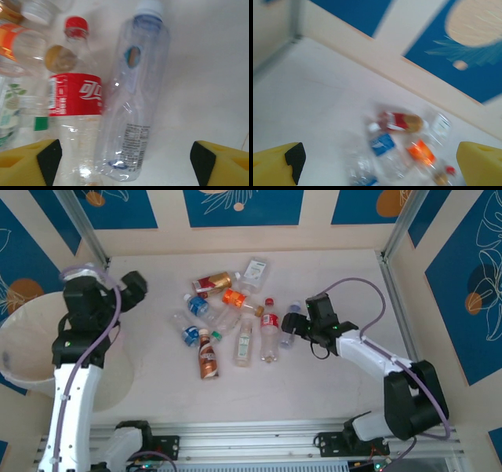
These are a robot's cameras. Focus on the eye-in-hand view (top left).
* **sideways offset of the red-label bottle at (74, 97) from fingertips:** Left 5 cm.
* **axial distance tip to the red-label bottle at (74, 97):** 7 cm.
